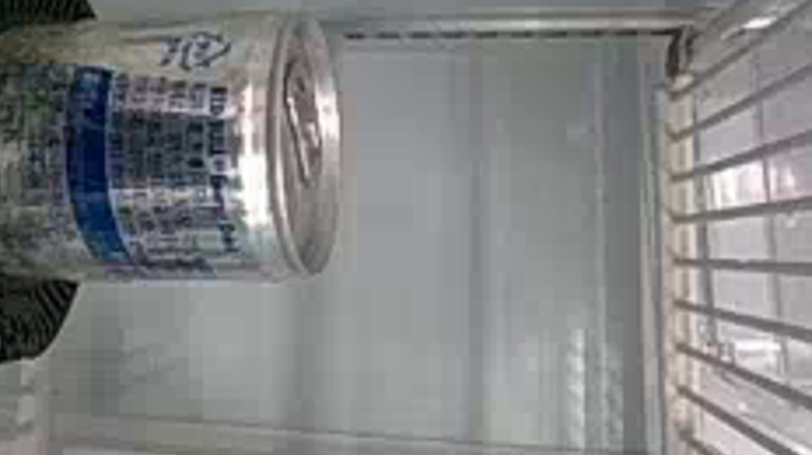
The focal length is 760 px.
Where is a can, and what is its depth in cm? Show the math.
Position in the image: (96, 148)
Endpoints: (15, 33), (15, 274)
Size in the image = 274 − 33 = 241 px
True size ≈ 4.7 cm
Depth = focal length × true size / size in the image = 760 × 4.7 / 241 = 14.8 cm
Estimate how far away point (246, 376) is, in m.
0.36
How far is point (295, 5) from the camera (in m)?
0.30
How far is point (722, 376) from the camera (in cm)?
26.0
